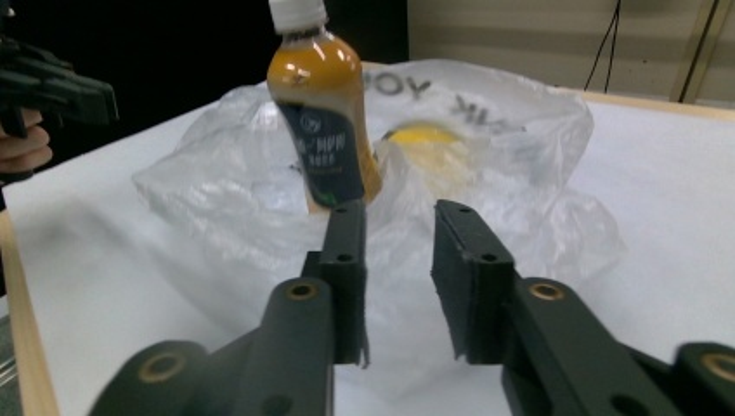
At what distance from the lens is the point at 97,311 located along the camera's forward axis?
0.882 feet

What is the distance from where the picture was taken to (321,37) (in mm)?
212

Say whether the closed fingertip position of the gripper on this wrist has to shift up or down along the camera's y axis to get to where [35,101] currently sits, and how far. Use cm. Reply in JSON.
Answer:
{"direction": "up", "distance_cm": 8.1}

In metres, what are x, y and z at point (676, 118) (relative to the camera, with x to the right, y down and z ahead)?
(0.297, -0.085, 0.358)

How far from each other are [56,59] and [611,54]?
5.016 feet

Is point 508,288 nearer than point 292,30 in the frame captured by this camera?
Yes

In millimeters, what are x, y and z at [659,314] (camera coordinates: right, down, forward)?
(159, 58, 203)

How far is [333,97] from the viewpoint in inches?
8.59

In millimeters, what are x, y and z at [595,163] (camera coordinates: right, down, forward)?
(197, -38, 324)

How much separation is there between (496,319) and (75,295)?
13.06 inches

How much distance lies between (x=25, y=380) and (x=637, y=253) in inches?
15.49

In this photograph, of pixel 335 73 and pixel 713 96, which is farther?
pixel 713 96

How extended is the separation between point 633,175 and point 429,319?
22.2cm

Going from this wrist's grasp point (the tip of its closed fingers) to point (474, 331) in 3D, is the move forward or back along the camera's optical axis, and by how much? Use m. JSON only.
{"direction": "back", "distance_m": 0.040}

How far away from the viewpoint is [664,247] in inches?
9.43

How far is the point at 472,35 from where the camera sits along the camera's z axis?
157.8 centimetres

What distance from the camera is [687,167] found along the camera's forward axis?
0.30m

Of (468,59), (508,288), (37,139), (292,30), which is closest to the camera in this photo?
(508,288)

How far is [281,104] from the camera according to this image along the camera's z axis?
0.736 ft

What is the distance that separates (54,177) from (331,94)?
452mm

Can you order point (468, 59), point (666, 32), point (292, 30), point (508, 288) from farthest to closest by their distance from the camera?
point (468, 59) → point (666, 32) → point (292, 30) → point (508, 288)

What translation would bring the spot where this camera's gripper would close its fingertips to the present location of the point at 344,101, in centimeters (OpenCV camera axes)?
(-2.2, -6.9, 11.0)

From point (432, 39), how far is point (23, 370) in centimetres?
178.4

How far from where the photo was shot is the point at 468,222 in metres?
0.09

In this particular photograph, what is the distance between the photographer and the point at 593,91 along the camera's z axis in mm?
1386

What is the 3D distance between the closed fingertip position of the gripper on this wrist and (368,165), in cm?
15.5

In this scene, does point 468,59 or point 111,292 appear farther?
point 468,59
